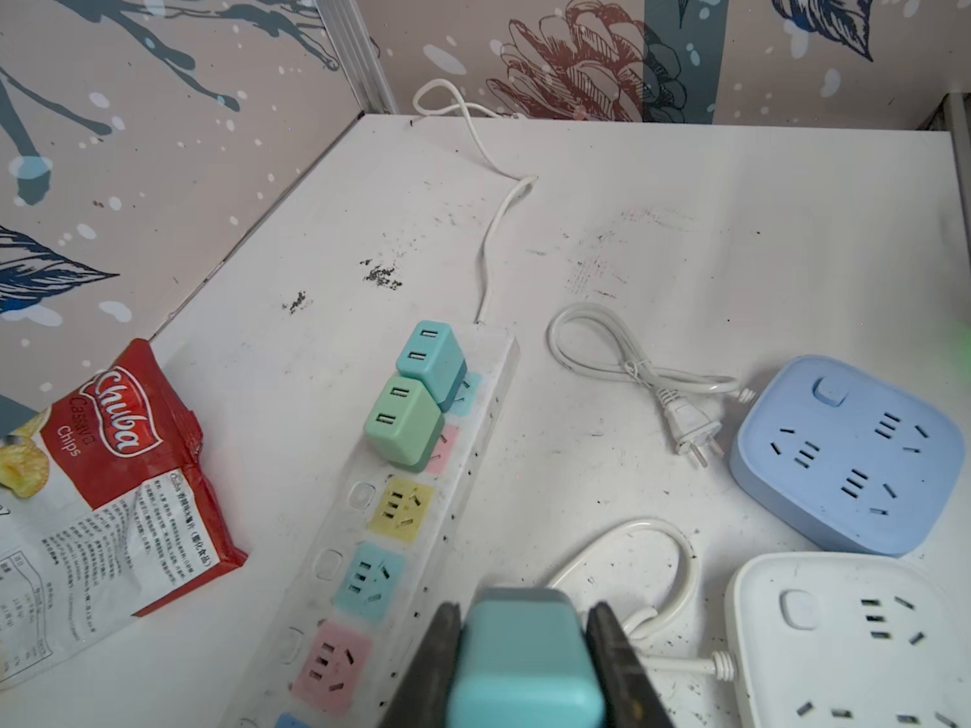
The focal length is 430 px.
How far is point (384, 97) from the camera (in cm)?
68.9
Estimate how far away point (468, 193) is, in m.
0.495
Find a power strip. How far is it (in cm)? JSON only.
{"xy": [376, 566], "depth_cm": 25.8}
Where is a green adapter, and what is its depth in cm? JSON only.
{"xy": [405, 423], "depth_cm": 25.5}
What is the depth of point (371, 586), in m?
0.252
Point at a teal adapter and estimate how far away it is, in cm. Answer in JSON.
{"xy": [432, 356], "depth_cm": 27.5}
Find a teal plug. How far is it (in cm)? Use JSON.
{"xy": [525, 680], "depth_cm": 6.9}
